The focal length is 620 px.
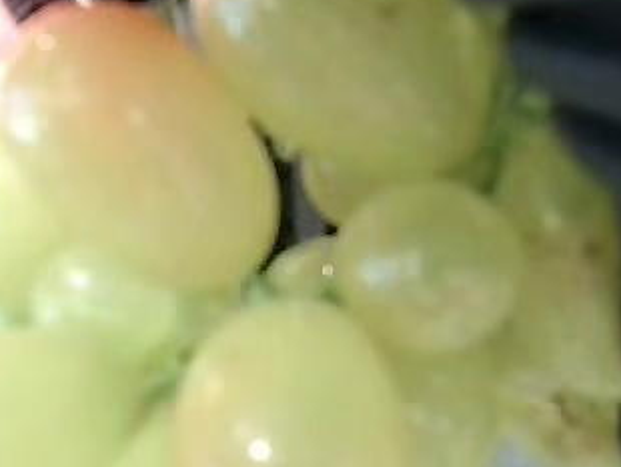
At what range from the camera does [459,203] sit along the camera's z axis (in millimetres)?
83

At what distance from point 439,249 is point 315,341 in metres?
0.020

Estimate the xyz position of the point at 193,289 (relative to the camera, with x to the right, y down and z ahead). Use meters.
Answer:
(-0.016, 0.008, 0.084)

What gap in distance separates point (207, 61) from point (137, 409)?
0.157 feet

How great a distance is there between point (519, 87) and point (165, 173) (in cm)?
4.7

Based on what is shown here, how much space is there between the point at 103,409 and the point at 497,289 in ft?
0.180

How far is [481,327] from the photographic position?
0.276 feet

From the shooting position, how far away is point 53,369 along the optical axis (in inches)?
3.16

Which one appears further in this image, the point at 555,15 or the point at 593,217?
the point at 593,217

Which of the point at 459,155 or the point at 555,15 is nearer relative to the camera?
the point at 555,15

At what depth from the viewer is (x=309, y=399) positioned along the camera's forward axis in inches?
2.84

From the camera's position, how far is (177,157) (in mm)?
78

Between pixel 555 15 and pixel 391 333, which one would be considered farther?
pixel 391 333

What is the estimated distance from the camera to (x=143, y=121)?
0.250 ft

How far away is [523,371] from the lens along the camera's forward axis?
0.096m

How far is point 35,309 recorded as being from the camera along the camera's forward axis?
8.9cm

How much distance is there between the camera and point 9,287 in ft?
0.299

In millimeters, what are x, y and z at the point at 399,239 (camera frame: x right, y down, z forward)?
(12, 1, 81)

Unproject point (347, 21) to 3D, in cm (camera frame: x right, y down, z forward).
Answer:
(0.4, -2.4, 7.5)
